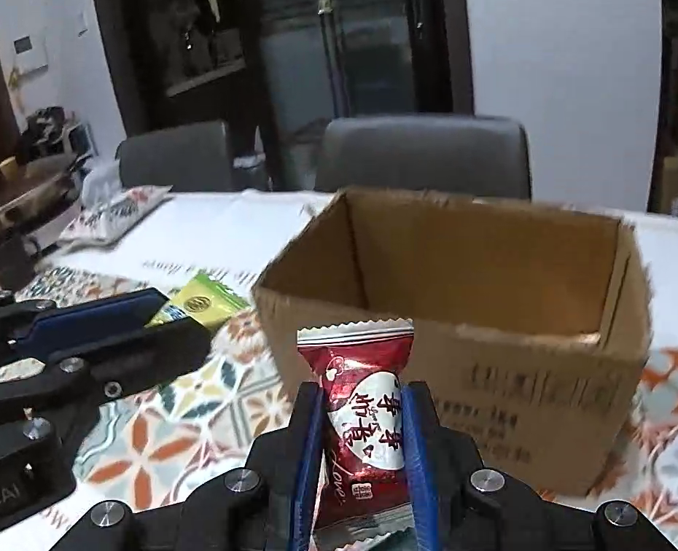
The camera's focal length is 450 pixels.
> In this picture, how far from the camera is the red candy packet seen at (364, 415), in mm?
The red candy packet seen at (364, 415) sits about 107 mm away.
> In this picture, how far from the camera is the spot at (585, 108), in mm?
The spot at (585, 108) sits about 1137 mm away.
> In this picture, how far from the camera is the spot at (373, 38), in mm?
The spot at (373, 38) sits about 1380 mm away.
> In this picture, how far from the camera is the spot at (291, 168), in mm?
The spot at (291, 168) sits about 1837 mm away.
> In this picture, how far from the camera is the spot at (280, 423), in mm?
The spot at (280, 423) sits about 371 mm away.
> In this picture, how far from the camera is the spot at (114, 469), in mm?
The spot at (114, 469) sits about 346 mm away.
